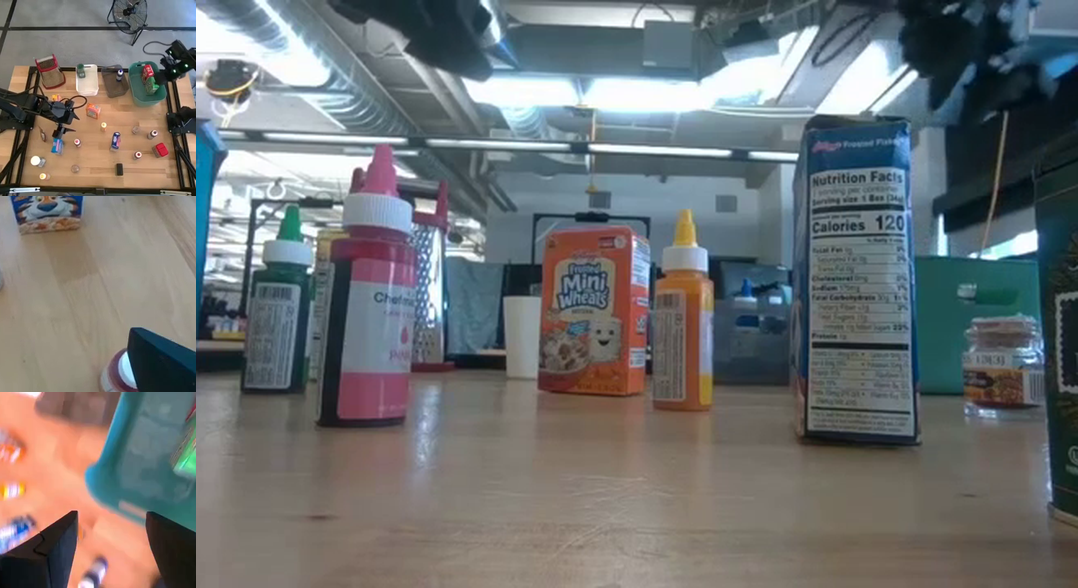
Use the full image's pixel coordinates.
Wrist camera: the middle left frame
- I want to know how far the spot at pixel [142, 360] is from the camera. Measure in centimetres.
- 10.1 centimetres
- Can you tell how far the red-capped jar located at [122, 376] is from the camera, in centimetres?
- 22.1 centimetres
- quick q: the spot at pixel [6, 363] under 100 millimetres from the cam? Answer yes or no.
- no
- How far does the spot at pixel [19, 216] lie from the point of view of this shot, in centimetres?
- 32.4 centimetres
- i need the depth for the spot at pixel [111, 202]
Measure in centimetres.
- 38.9 centimetres
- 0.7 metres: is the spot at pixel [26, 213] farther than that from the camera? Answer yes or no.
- no
